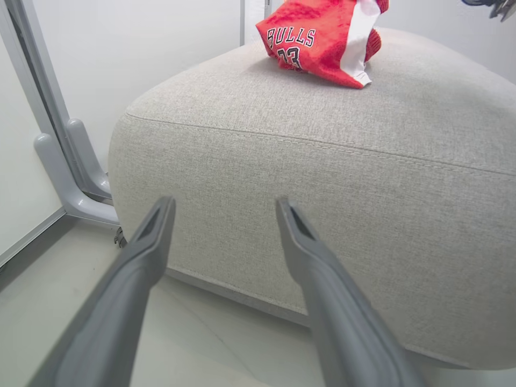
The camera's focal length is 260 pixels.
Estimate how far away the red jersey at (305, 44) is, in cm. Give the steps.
Actual span ~ 13.3 cm
Edges: (264, 44), (381, 44)
Apparent span = 381 - 264 = 117 px
Depth = focal length * actual span / apparent span = 260 * 13.3 / 117 = 29.6 cm
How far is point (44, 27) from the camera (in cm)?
45.8
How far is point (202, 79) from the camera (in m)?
0.345
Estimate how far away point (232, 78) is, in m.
0.329
